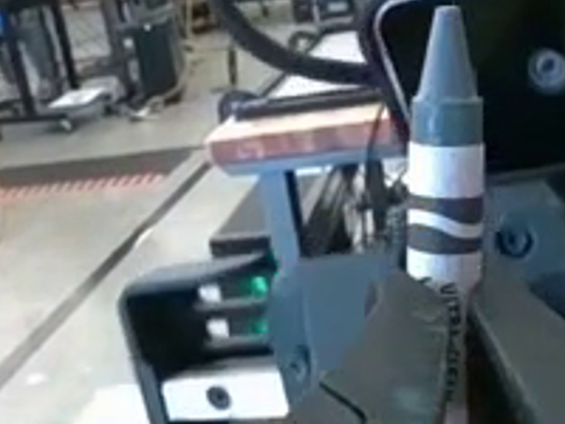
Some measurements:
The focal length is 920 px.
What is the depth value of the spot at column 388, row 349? Approx. 8.1 centimeters
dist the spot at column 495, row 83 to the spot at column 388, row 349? Approx. 10.3 centimeters
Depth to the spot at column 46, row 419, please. Approx. 260.2 centimeters
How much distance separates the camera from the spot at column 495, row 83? Approx. 17.3 centimeters
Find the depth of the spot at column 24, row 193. Approx. 476.8 centimeters
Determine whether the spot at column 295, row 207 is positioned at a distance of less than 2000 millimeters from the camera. Yes
